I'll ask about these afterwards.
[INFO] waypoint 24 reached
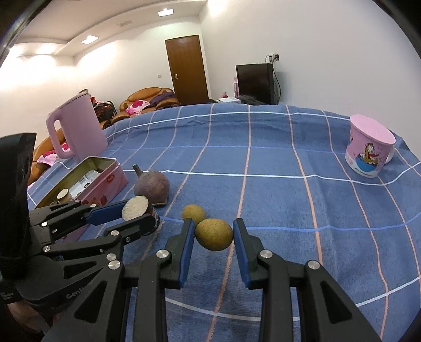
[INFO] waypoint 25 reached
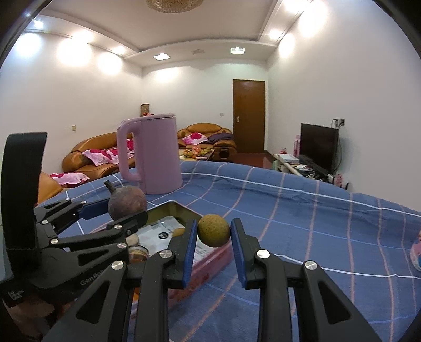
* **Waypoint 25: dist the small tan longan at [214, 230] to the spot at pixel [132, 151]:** 3.086 meters.
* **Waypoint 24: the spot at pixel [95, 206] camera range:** 0.135 meters.
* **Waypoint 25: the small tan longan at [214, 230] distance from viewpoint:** 0.112 meters.
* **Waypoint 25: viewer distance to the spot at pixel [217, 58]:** 3.478 meters.
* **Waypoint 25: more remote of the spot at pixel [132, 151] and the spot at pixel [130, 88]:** The spot at pixel [130, 88].
